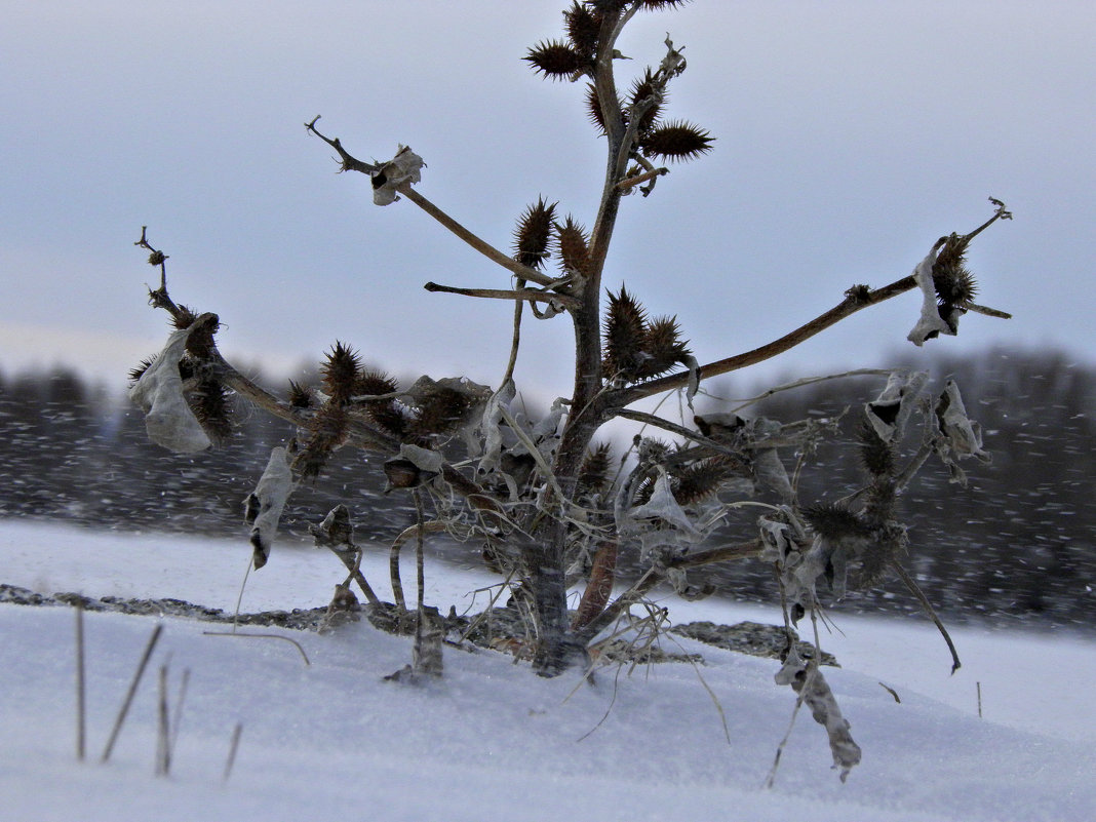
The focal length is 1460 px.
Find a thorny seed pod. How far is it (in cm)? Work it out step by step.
Location: (952, 280)
Edges: (952, 333), (953, 235)
Size in pixels = √((953 − 952)² + (333 − 235)²) = 98 px
Physical size ≈ 3.5 cm
Depth = focal length × physical size / size in pixels = 1460 × 3.5 / 98 = 52.1 cm
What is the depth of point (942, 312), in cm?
53.3
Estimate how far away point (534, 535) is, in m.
0.60
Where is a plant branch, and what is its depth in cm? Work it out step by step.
Location: (772, 347)
Edges: (611, 402), (995, 310)
Size in pixels = √((995 − 611)² + (402 − 310)²) = 395 px
Physical size ≈ 15.2 cm
Depth = focal length × physical size / size in pixels = 1460 × 15.2 / 395 = 56.2 cm
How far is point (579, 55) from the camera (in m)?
0.58
